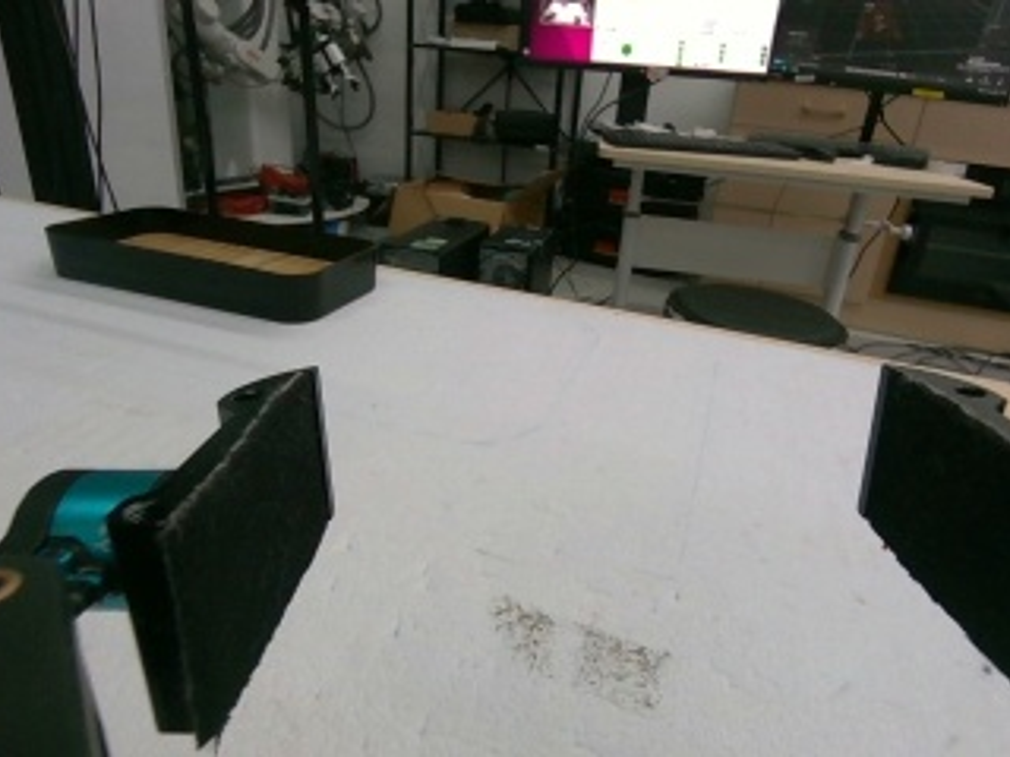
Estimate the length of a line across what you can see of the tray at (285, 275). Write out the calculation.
Real span ≈ 20.3 cm
Edges: (50, 240), (375, 286)
Span in the image = sqrt((375 - 50)^2 + (286 - 240)^2) = 328 px
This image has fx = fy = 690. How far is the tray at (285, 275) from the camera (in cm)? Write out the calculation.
Depth = focal length * real span / span in the image = 690 * 20.3 / 328 = 42.7 cm
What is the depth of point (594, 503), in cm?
26.0
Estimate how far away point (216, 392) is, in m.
0.31
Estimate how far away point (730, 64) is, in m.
1.62
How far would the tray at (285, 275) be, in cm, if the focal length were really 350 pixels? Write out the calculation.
Depth = focal length * real span / span in the image = 350 * 20.3 / 328 = 21.7 cm
